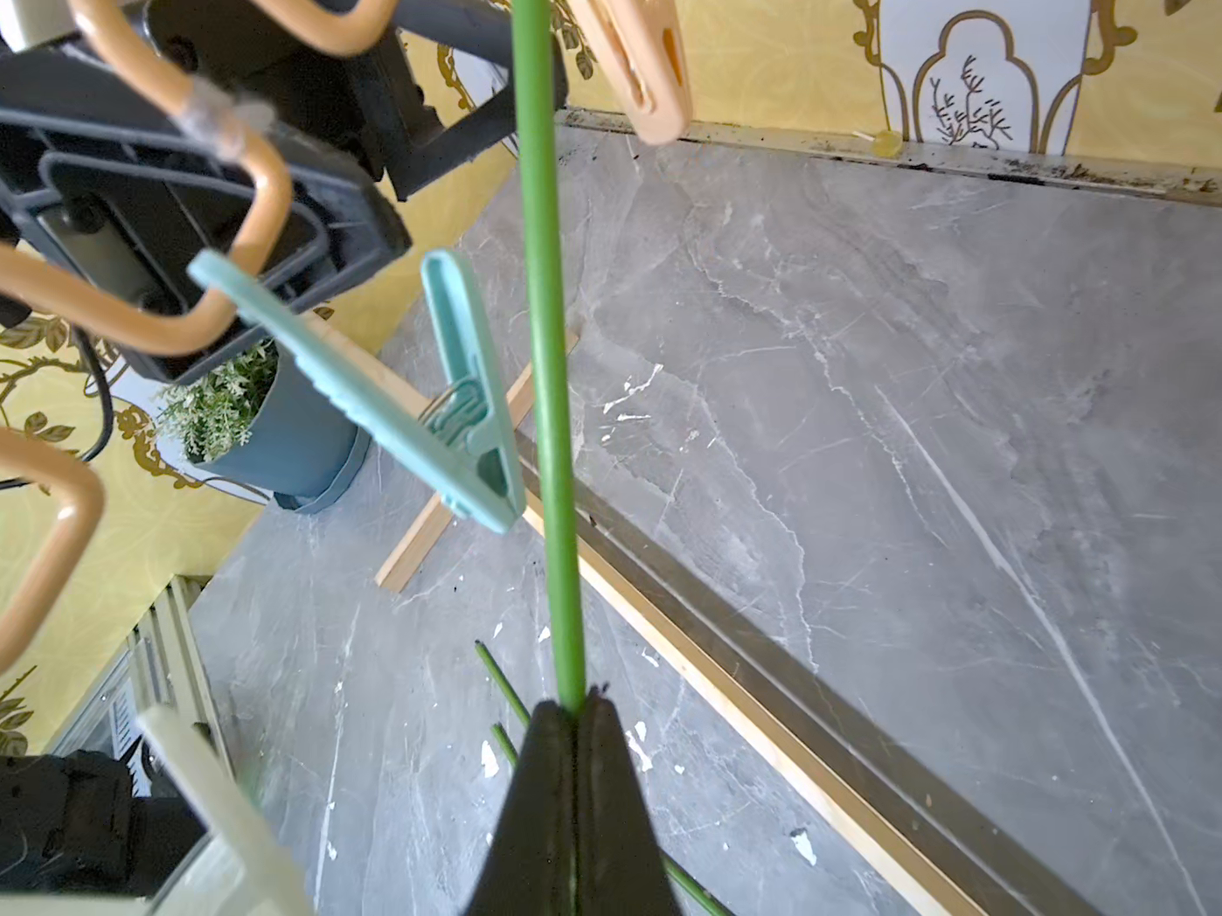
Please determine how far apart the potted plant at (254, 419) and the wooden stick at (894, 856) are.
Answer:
21 in
